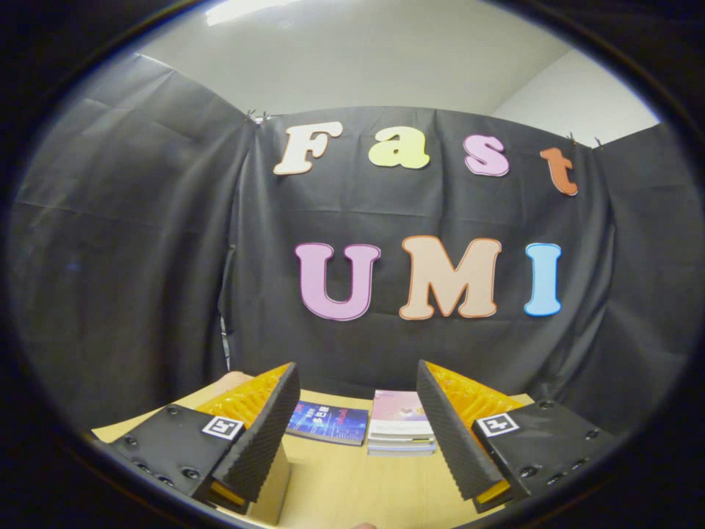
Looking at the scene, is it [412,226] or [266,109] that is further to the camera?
[266,109]

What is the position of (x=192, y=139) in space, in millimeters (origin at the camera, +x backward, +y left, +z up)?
(-685, 658, 592)

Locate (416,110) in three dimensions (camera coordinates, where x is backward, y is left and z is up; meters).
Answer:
(-0.860, -0.277, 0.815)

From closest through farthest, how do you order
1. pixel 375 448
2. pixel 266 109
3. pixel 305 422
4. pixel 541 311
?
pixel 375 448 < pixel 305 422 < pixel 541 311 < pixel 266 109

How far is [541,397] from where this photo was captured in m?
0.600

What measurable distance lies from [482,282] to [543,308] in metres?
0.303

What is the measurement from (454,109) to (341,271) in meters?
1.075

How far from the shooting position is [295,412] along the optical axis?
1.737ft

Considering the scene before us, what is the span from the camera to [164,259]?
680 millimetres

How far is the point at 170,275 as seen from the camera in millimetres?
712

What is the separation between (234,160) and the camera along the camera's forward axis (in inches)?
36.18

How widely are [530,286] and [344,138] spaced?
1.008 metres

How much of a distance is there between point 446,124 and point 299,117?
694 mm

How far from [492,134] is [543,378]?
1.219 metres

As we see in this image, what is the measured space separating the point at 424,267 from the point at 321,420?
63.9 centimetres

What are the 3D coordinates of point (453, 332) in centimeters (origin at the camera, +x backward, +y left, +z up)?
(-75.7, -35.1, -27.0)

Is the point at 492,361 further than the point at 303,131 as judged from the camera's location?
No

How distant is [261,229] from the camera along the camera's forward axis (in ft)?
3.023

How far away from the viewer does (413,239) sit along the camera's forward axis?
81.0cm

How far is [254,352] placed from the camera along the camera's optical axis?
888 millimetres

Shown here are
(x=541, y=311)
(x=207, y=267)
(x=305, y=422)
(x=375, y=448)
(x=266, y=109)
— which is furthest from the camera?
(x=266, y=109)

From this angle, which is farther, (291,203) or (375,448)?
(291,203)

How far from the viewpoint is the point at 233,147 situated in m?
0.895
